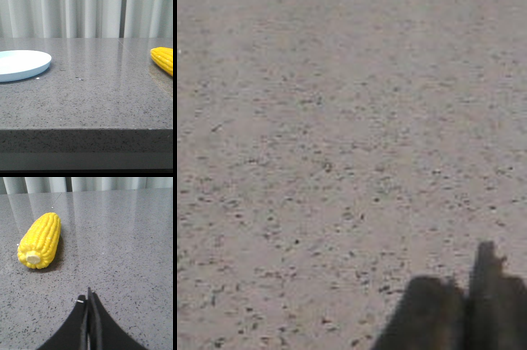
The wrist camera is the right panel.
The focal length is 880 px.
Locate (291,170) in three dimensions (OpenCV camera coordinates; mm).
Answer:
(-22, -2, 330)

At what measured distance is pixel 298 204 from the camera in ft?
1.009

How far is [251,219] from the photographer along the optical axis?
29.9 cm

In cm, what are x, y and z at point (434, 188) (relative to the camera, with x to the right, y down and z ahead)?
(2.9, 0.5, 31.8)

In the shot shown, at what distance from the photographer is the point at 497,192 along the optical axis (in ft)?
1.035

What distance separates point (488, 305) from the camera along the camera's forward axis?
0.110 metres

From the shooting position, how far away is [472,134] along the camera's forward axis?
0.361m

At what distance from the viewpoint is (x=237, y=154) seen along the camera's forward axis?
1.122 ft

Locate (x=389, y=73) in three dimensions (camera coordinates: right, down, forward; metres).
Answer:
(0.017, -0.049, 0.421)

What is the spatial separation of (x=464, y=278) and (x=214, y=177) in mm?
104

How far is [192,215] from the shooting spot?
0.302 metres

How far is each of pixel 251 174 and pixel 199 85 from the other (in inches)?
3.50

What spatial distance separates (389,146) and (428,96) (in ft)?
0.186

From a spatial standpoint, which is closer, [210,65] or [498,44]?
[210,65]

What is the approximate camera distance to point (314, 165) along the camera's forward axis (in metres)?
0.335

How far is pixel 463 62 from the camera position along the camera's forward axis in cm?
43.6

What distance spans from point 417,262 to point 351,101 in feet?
0.418

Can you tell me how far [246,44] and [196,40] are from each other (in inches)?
0.97

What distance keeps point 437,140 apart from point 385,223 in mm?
70
